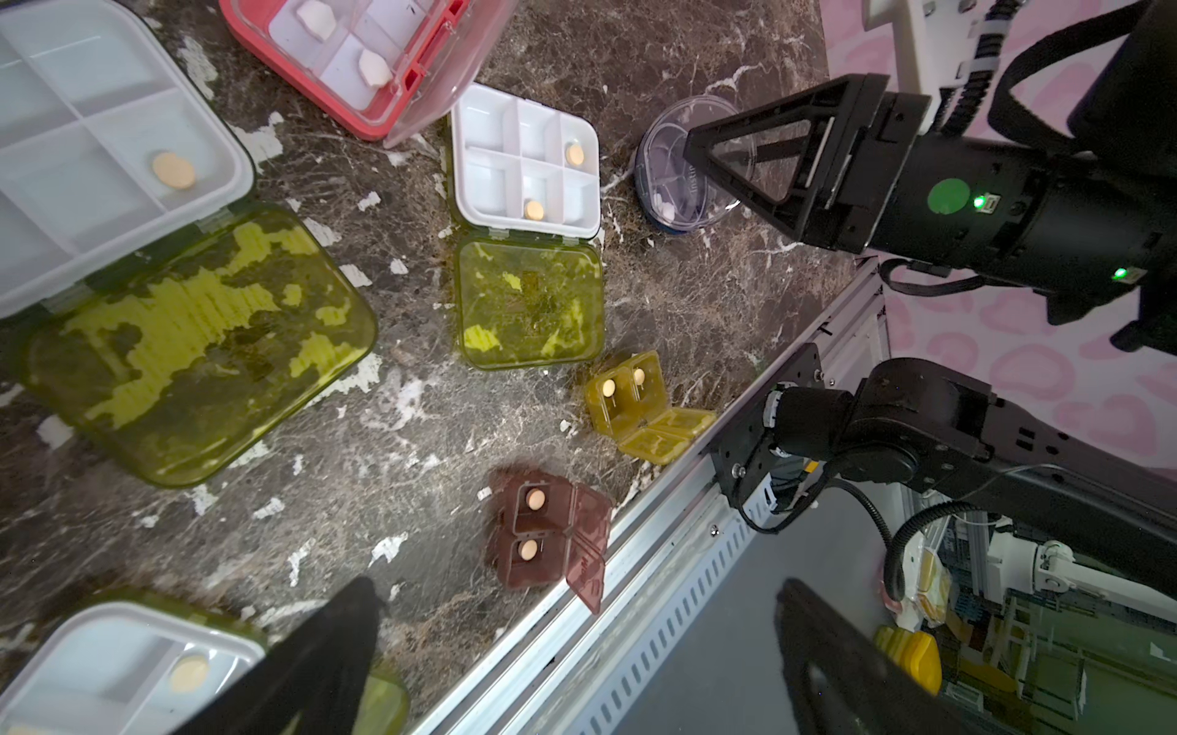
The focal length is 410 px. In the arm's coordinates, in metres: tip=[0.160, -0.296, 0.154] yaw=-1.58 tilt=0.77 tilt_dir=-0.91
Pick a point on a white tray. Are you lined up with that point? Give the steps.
White tray: pixel (512, 136)
Where the gripper would land if lowered straight down: (403, 466)
Error right in the picture ≈ 0.052 m
Error up in the picture ≈ 0.164 m
Picture right, in the arm's axes = (cos(yaw), sin(yaw)) = (cos(-1.58), sin(-1.58)) = (-0.009, -1.000)
Picture up, in the arm's axes = (-sin(yaw), cos(yaw)) = (1.000, -0.009)
Move = error right · picture right + error up · picture up = 0.052 · (-0.009, -1.000) + 0.164 · (1.000, -0.009) = (0.164, -0.053) m
New position = tip + move = (0.160, -0.296) + (0.164, -0.053) = (0.324, -0.349) m
Distance to move = √(0.164² + (-0.053)²) = 0.172 m
Lined up (within 0.02 m)? 0.172 ≥ 0.02, so no
